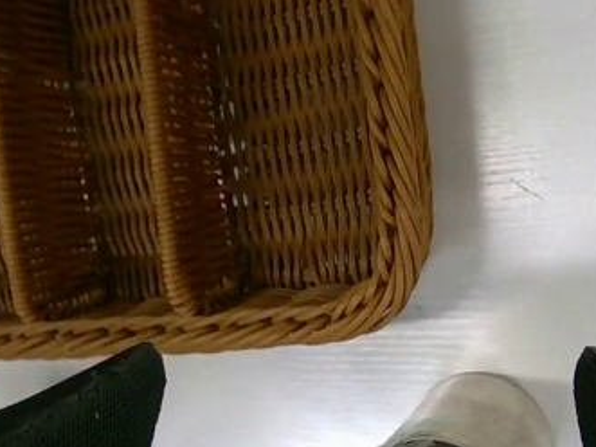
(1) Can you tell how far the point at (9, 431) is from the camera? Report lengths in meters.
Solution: 0.101 metres
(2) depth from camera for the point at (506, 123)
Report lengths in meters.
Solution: 0.297 metres
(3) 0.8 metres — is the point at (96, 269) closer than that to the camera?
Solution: Yep
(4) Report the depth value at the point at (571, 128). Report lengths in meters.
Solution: 0.285 metres
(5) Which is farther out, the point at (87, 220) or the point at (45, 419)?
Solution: The point at (87, 220)
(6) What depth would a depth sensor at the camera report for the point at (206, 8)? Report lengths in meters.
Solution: 0.341 metres
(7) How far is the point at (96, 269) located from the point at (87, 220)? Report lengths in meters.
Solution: 0.025 metres
